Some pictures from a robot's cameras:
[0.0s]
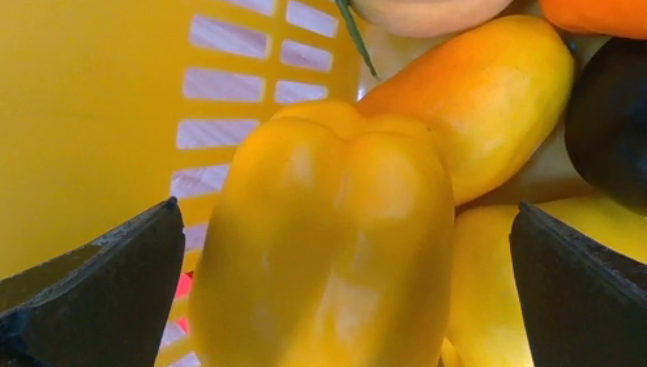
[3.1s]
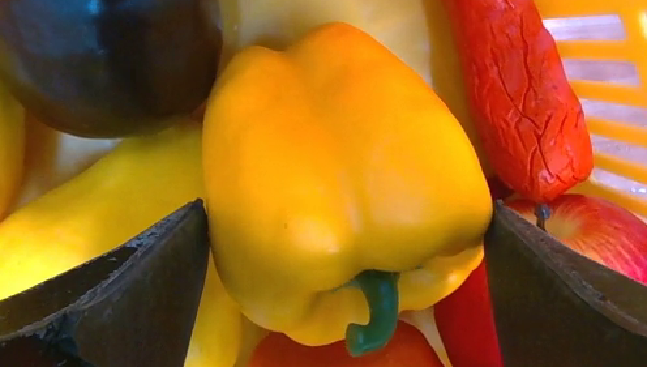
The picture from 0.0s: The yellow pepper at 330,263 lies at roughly 0.134 m from the camera.
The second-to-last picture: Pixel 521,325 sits 0.172 m from the camera.
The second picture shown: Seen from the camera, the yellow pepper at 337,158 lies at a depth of 0.123 m.
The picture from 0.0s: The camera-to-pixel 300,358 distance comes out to 0.139 m.
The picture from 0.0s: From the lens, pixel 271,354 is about 0.140 m away.
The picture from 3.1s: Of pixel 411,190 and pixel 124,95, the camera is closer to pixel 411,190.
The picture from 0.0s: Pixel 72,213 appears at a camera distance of 0.135 m.
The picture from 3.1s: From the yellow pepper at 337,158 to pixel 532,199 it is 0.090 m.
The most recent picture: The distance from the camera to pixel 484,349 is 0.166 m.
